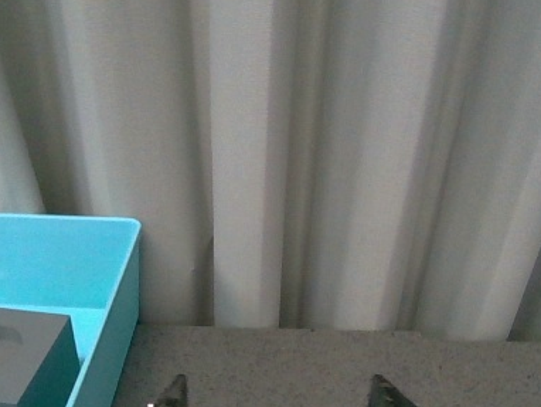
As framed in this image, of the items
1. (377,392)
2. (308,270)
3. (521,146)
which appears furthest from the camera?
(308,270)

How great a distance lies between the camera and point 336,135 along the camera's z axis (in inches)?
19.85

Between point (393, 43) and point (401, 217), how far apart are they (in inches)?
5.70

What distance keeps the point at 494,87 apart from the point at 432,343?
0.233m

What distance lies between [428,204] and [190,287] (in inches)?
9.52

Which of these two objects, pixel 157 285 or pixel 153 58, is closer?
pixel 153 58

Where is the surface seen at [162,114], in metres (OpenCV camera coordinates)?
(-0.090, -0.073, 0.470)

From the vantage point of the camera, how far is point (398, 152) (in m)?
0.469

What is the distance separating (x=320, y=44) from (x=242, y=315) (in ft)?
0.835

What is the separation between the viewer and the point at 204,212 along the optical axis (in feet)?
1.772

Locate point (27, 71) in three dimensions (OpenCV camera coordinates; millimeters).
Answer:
(-206, -111, 474)

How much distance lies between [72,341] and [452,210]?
0.367 meters

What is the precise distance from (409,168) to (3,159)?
1.119 ft

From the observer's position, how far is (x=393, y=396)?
90 mm

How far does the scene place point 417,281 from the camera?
584mm

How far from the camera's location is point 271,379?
478mm

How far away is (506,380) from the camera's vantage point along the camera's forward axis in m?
0.494

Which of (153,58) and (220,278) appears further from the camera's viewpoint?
(220,278)

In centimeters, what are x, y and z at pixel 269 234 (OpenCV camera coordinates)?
(-0.1, 2.8, 50.4)

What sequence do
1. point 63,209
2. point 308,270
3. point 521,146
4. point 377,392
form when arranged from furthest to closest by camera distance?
point 308,270
point 63,209
point 521,146
point 377,392

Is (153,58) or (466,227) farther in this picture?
(466,227)

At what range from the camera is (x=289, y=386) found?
0.471 metres

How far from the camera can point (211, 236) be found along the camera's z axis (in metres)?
0.557
